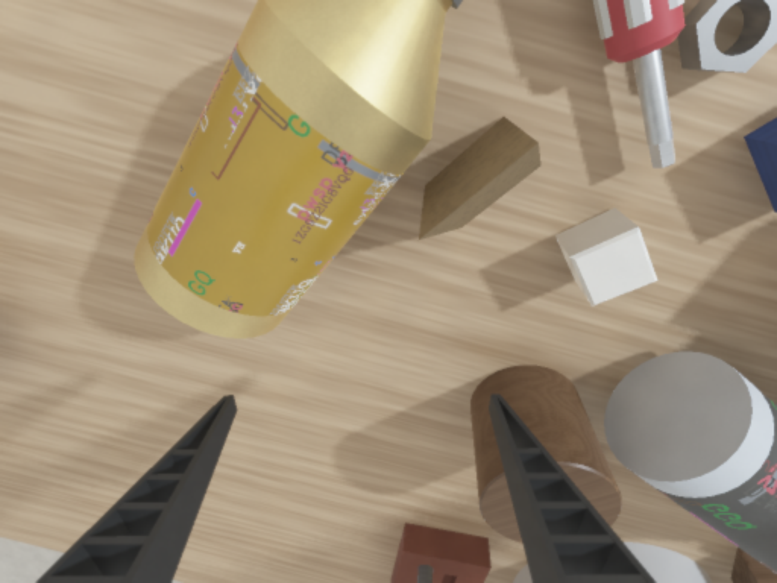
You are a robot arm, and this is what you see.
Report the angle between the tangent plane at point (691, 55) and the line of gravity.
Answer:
0 degrees.
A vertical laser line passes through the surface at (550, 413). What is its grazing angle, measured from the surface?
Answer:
0 degrees.
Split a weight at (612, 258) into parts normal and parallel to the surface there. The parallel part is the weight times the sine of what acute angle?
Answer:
0 degrees.
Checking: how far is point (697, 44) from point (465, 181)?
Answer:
9.4 centimeters.
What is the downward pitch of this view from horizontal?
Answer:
60 degrees.
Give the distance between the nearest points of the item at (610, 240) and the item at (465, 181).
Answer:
3.1 centimeters.
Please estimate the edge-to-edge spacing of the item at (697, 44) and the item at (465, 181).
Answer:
5.9 centimeters.
